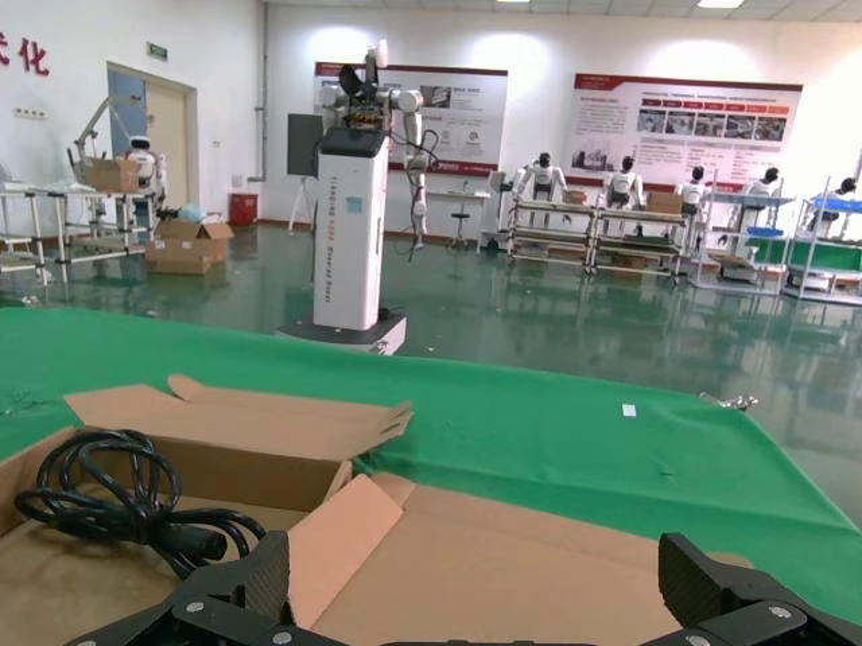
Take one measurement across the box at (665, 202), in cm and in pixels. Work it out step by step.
Real size ≈ 35.1 cm
Opposite edges: (649, 201), (682, 205)
Size in pixels = √((682 - 649)² + (205 - 201)²) = 33 px
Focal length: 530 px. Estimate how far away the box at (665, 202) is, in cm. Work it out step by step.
Depth = focal length · real size / size in pixels = 530 · 35.1 / 33 = 563.7 cm
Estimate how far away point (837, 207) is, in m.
4.983
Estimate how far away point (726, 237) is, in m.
5.714
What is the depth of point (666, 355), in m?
3.451
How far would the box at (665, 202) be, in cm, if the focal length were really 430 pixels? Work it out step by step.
Depth = focal length · real size / size in pixels = 430 · 35.1 / 33 = 457.4 cm
